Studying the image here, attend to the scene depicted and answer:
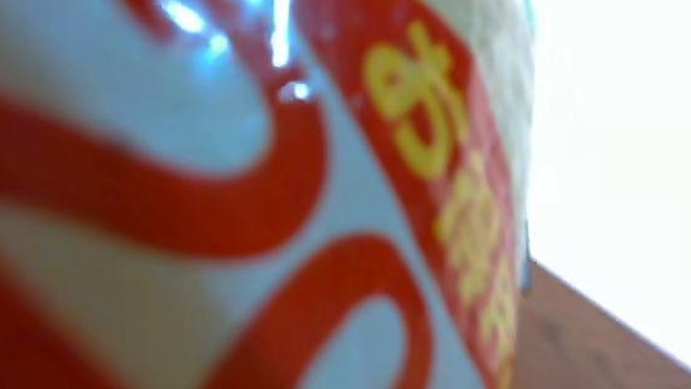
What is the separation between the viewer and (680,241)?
364mm

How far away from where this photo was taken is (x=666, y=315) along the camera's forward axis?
0.438 meters

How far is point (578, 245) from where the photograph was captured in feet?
1.354

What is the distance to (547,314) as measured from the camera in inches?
17.84

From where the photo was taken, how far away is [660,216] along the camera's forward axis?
0.353 metres

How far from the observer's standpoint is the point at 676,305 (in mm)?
422

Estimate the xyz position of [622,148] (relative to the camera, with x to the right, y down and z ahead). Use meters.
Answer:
(0.230, -0.038, 0.323)

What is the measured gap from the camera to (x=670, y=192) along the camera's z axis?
1.093 feet

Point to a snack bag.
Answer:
[211,188]

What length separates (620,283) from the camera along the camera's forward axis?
430mm

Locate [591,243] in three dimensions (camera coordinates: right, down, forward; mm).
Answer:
(254, 51, 405)
